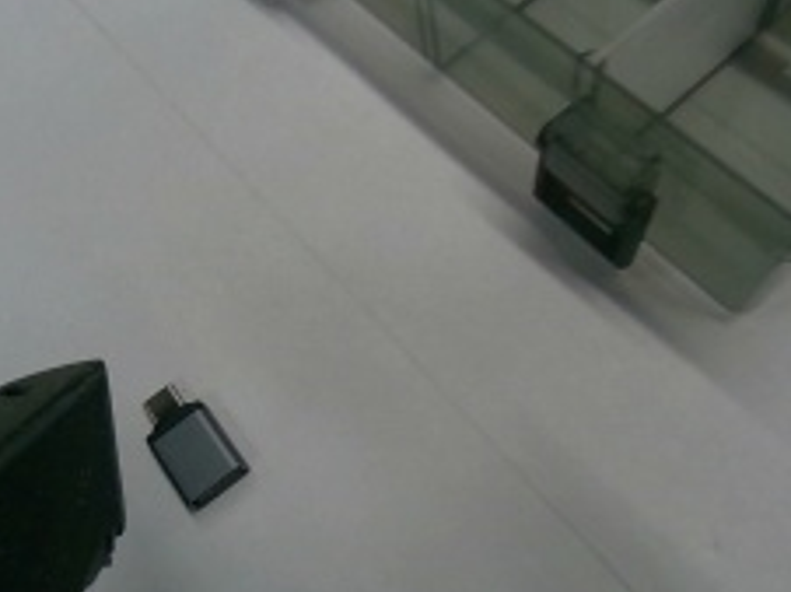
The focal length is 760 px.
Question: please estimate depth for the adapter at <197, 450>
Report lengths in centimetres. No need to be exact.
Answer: It's 16 cm away.

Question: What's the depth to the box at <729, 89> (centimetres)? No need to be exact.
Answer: Looks like 18 cm.

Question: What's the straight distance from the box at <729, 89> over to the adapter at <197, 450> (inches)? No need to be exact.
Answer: My estimate is 6 in.

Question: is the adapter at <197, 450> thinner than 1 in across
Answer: yes

